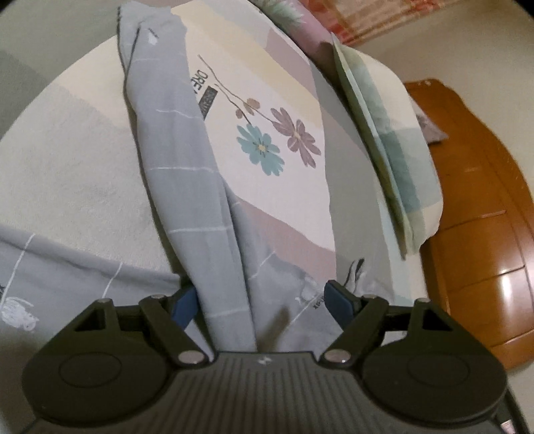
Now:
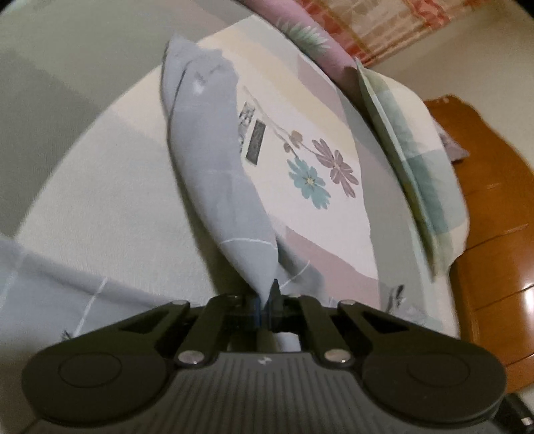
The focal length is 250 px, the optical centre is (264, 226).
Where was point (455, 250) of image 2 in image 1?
[426, 229]
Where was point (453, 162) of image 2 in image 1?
[430, 143]
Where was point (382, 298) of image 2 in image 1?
[339, 271]
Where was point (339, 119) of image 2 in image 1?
[307, 91]
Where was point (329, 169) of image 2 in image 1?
[287, 137]
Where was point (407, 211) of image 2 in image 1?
[377, 187]
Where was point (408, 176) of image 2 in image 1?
[379, 152]
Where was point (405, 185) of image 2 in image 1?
[377, 161]
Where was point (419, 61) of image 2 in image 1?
[403, 44]
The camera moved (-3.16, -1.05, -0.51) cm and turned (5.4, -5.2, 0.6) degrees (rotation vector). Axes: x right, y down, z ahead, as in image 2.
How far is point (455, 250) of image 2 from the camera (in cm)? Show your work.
Match in image 1: (426, 229)
Lens distortion: too large to triangulate
Depth ≈ 55.8 cm
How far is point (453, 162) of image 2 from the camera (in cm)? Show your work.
Match in image 1: (430, 143)
Lens distortion: too large to triangulate
Depth ≈ 100.5 cm
